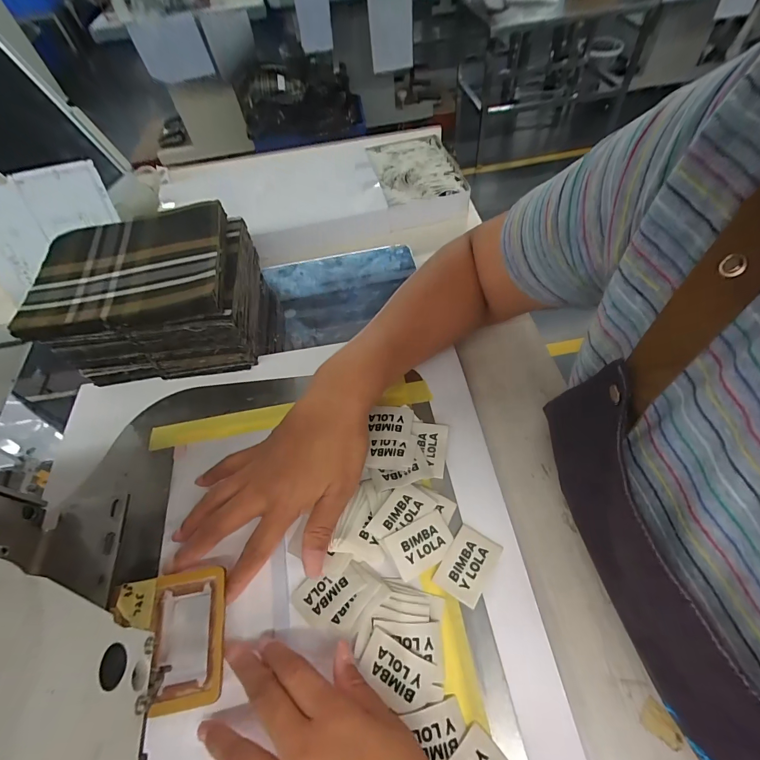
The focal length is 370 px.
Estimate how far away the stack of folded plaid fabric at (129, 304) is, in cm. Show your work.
Edges: (11, 334), (264, 277)
True span: about 26.4 cm
Apparent span = sqrt((264 - 11)^2 + (334 - 277)^2) = 259 px
Distance = focal length * true span / apparent span = 370 * 26.4 / 259 = 37.7 cm
